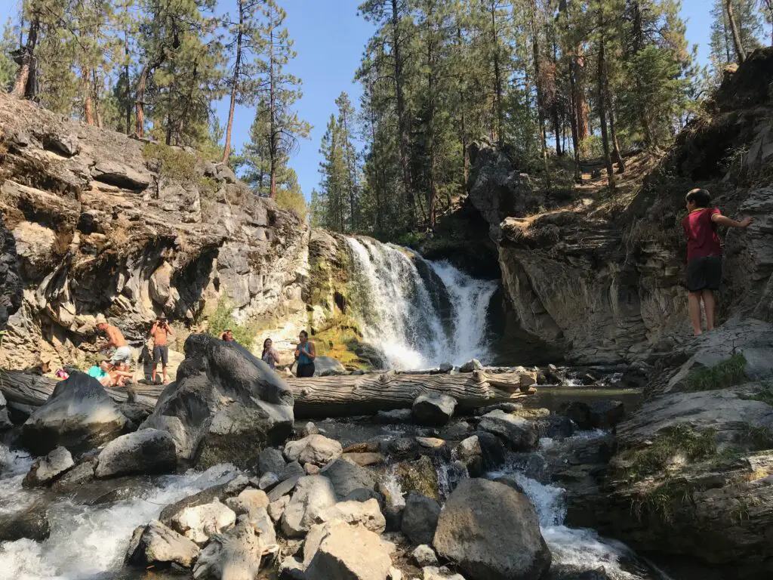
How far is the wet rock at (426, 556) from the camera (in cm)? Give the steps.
Opposite edges: (410, 557), (437, 557)
Real size ~ 24.1 cm
Size in the image = 437 - 410 = 27 px
Focal length ~ 460 px
Depth = focal length * real size / size in the image = 460 * 24.1 / 27 = 410.6 cm
